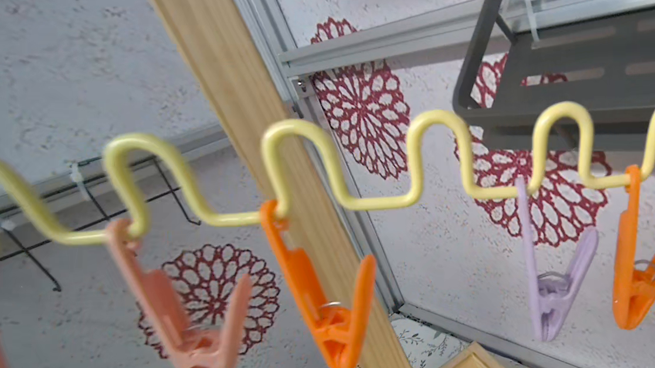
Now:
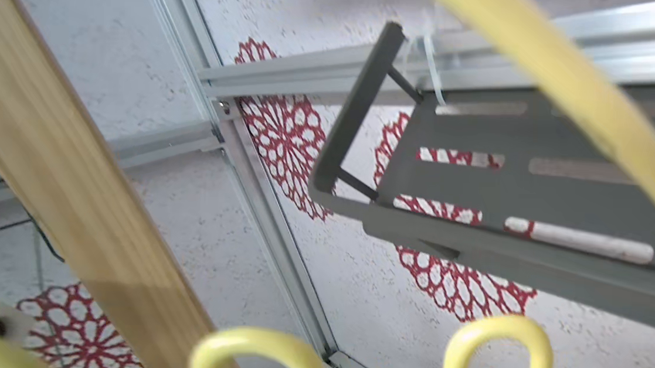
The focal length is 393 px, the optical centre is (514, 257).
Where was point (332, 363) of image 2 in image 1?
[402, 313]
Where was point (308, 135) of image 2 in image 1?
[386, 98]
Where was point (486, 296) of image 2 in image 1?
[559, 215]
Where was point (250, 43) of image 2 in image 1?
[329, 22]
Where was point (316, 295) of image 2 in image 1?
[384, 253]
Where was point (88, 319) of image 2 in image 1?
[212, 279]
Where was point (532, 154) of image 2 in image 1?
[626, 61]
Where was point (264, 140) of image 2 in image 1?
[337, 112]
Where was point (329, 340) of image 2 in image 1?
[397, 295]
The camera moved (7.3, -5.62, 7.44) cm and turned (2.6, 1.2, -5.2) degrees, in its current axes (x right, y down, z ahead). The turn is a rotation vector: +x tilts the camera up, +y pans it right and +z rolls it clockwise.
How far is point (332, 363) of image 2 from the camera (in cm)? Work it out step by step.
Same point in image 1: (402, 313)
Lens distortion: small, but non-square pixels can throw off triangulation
Estimated depth ≈ 68.8 cm
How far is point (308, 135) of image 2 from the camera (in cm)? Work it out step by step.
Same point in image 1: (386, 98)
Lens distortion: small, but non-square pixels can throw off triangulation
Estimated depth ≈ 45.6 cm
